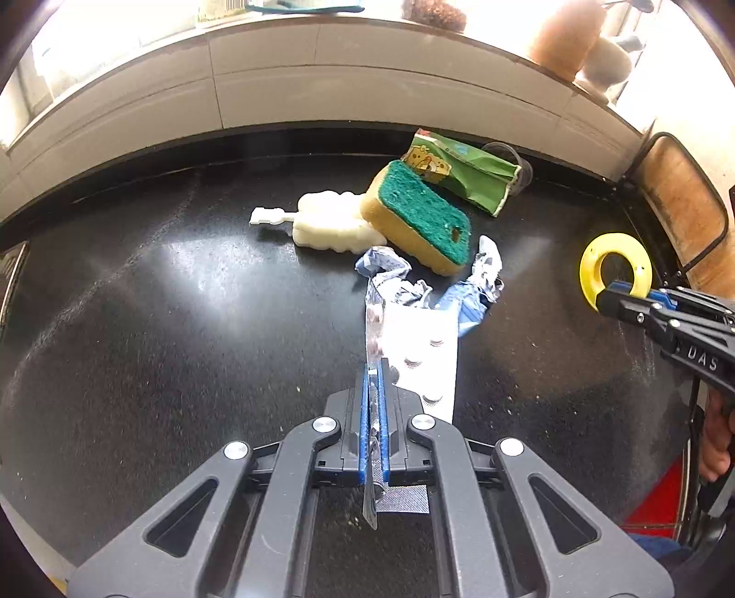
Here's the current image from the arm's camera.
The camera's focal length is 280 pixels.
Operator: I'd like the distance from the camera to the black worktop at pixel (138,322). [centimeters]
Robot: 18.9 centimeters
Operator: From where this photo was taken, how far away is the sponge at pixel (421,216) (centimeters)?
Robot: 21.6 centimeters
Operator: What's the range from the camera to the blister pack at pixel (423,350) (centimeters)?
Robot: 14.1 centimeters
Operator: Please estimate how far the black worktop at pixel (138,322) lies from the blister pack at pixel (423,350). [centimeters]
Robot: 23.7 centimeters
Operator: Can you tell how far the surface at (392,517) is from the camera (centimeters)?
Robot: 15.4 centimeters
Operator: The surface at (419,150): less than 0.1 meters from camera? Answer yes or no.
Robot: no
